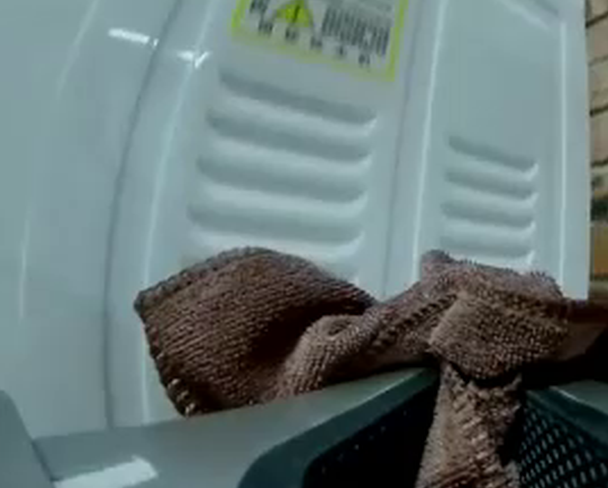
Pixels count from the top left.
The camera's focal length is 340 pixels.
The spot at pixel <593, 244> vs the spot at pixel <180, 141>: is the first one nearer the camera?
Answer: No
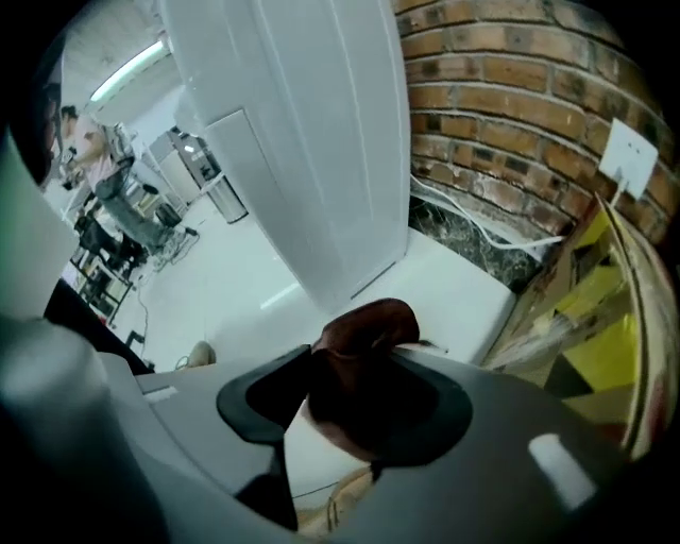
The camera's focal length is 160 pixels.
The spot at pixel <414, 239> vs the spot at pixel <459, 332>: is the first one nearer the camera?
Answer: No
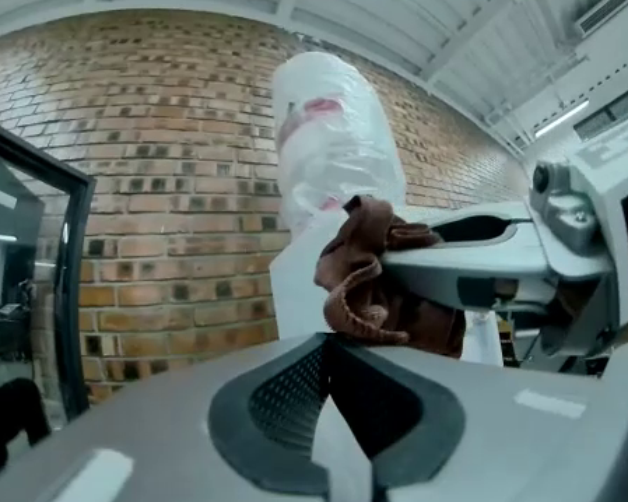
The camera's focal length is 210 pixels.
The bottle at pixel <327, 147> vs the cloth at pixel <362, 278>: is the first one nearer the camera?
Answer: No
